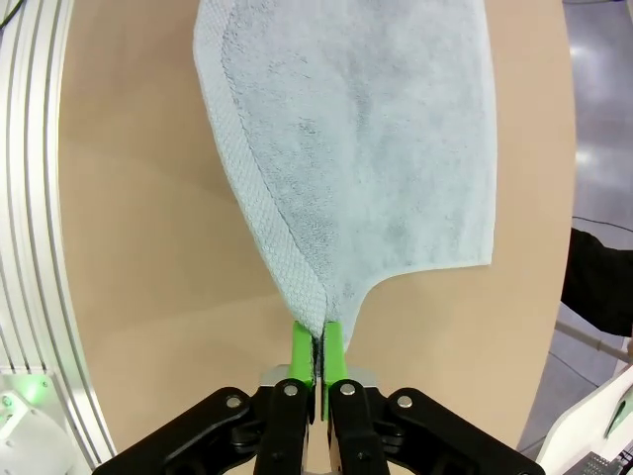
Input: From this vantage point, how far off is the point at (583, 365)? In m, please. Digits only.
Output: 1.596
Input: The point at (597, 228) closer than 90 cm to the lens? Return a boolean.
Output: false
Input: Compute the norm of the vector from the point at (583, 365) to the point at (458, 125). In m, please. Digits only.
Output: 2.056
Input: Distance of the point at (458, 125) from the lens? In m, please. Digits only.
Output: 0.328
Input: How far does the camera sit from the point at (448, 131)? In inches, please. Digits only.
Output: 12.8
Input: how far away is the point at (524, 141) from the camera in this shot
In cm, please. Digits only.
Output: 36.5
